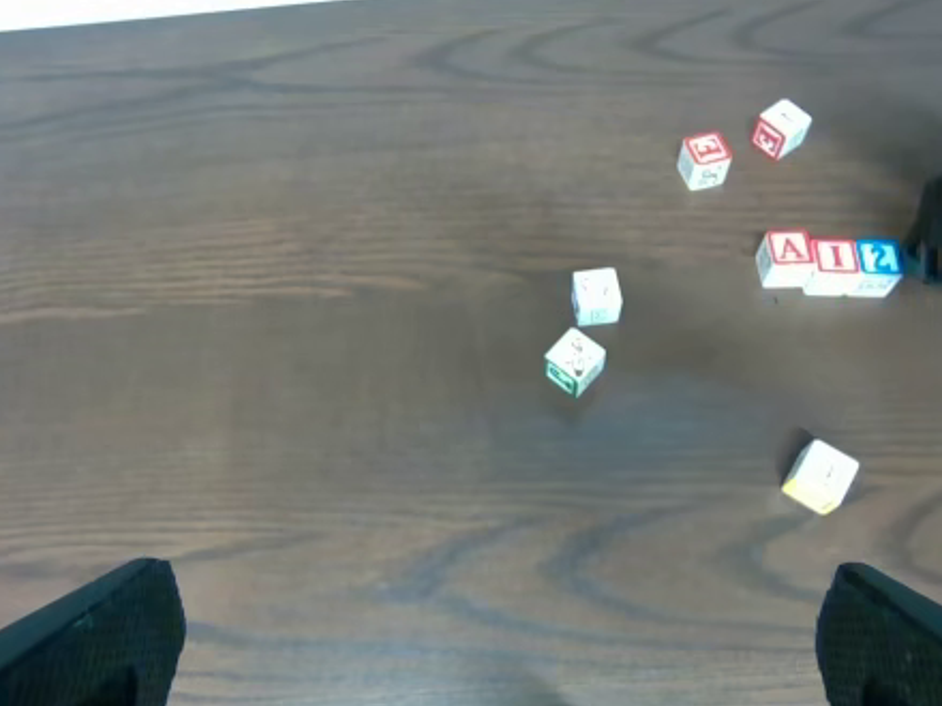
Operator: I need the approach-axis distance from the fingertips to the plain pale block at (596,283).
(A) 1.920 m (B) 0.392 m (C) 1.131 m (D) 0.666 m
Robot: B
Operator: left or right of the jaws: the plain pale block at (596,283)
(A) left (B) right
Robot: B
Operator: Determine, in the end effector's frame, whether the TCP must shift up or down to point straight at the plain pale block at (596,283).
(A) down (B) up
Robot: A
